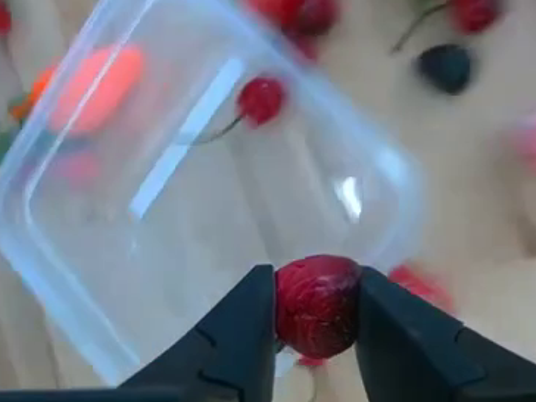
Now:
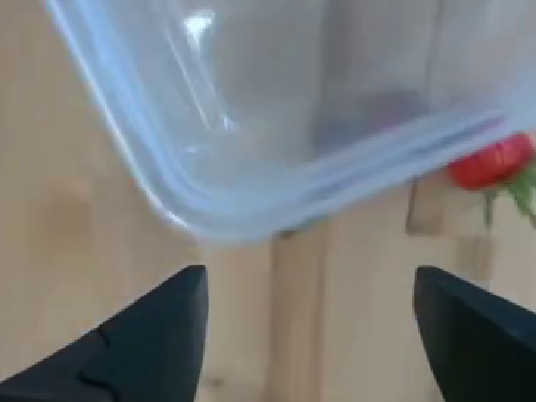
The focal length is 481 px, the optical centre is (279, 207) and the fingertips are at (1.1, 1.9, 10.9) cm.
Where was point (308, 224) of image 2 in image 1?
[315, 396]
